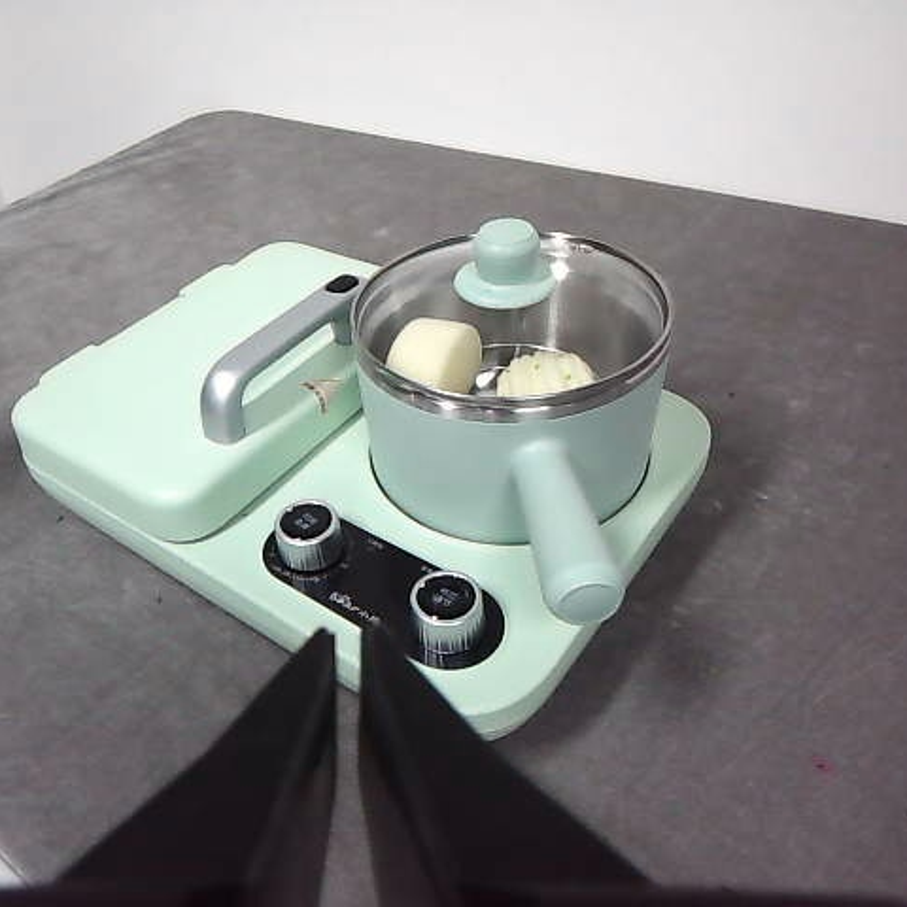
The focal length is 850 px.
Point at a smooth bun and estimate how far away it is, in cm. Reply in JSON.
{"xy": [431, 356], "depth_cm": 44.4}
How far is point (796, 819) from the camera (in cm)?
36.3
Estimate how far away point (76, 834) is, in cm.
39.7
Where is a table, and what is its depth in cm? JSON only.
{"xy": [781, 624], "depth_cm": 43.6}
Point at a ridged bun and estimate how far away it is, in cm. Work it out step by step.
Pixel: (547, 375)
Edge pixels: (497, 377), (589, 365)
Size in the image = sqrt((589 - 497)^2 + (377 - 365)^2) = 93 px
Actual size ≈ 4.6 cm
Depth = focal length * actual size / size in the image = 850 * 4.6 / 93 = 42.0 cm
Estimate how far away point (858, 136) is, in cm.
70.3
